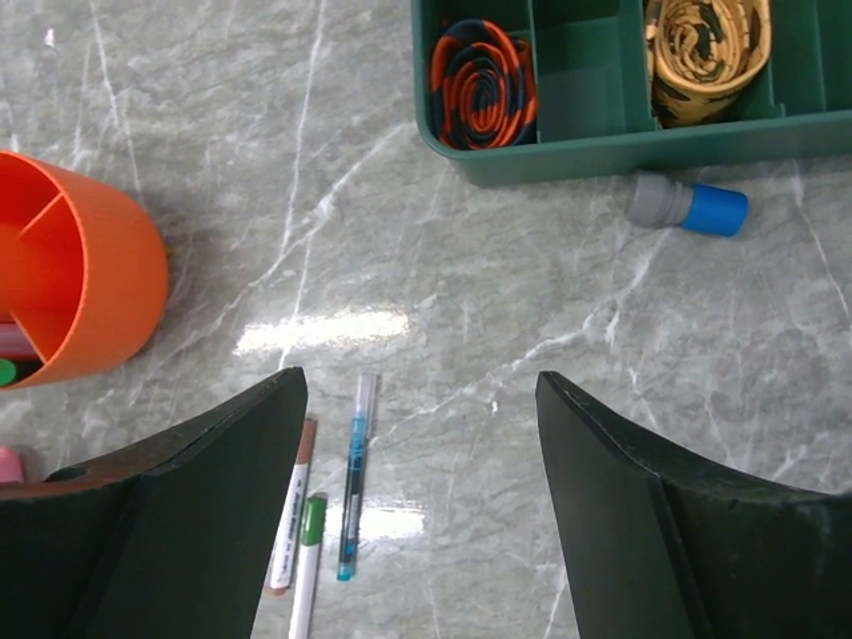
The blue-capped pen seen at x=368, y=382 lies ahead of the gripper tips, along the gripper axis, by 11.4 cm.
I need to move sideways to line up with the blue-capped pen, and the move is 4.2 cm to the left.
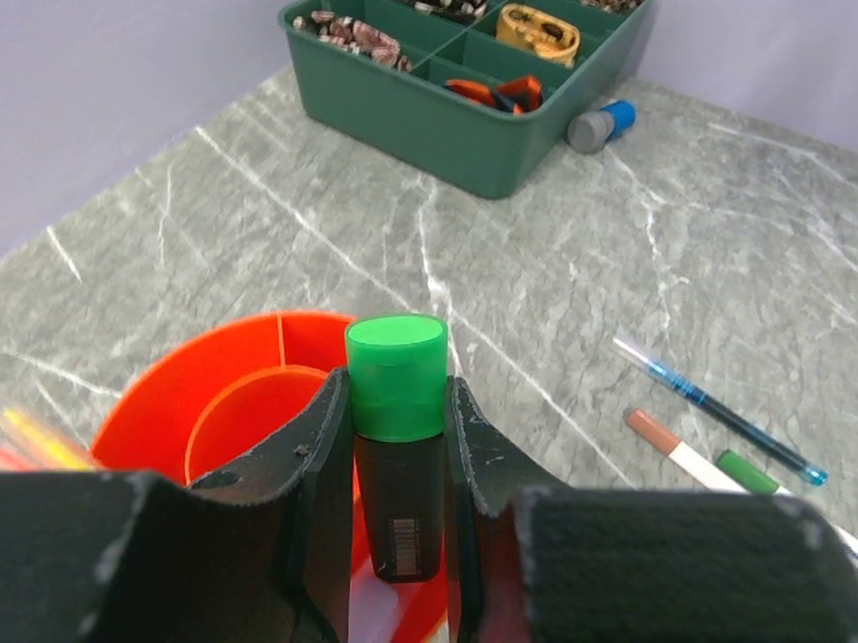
The organiser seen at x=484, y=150 lies ahead of the gripper tips, along the gripper axis, by 26.3 cm.
I need to move sideways to line up with the organiser, and the move is 4.5 cm to the right.
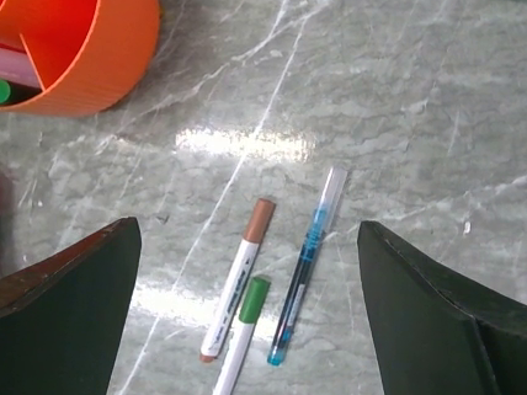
The blue-capped pen seen at x=331, y=192 lies ahead of the gripper tips, along the gripper axis, by 11.6 cm.
I need to move sideways to line up with the blue-capped pen seen at x=331, y=192, and the move is 5.1 cm to the right.
